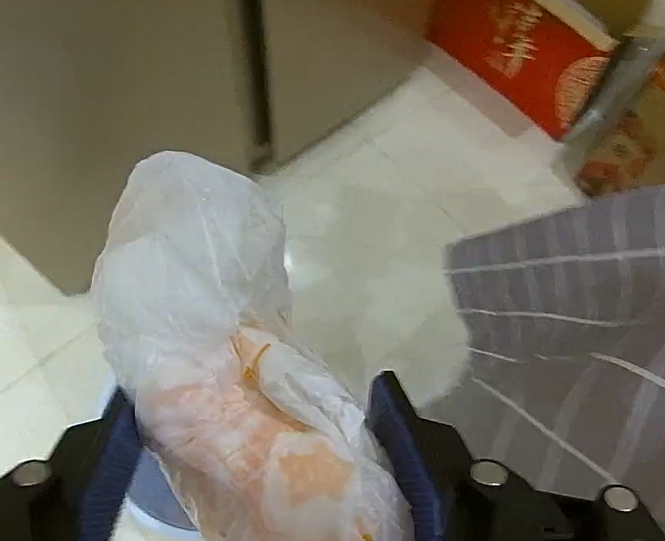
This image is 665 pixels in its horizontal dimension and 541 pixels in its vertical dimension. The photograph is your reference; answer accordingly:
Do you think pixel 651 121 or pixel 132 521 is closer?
pixel 132 521

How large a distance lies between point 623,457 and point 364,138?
926 mm

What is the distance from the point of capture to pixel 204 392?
90 millimetres

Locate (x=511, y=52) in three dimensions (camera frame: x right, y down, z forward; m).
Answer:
(0.421, -0.486, 0.951)

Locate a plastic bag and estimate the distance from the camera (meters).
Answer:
[250, 388], 0.091 meters

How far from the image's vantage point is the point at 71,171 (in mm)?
551

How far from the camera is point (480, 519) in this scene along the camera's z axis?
0.231 feet

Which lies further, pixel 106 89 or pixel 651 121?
pixel 651 121

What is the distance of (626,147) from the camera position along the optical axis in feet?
2.608

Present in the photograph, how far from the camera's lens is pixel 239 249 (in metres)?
0.093

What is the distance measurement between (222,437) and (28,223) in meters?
0.623

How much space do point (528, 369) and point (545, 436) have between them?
5.2 centimetres

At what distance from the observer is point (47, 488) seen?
65 millimetres

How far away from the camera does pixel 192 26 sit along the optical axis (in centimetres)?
52.0

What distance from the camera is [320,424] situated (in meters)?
0.089

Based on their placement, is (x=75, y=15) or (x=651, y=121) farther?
(x=651, y=121)

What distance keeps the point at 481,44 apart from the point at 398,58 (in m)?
0.239

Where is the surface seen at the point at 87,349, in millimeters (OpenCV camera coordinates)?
(-425, 142, 748)
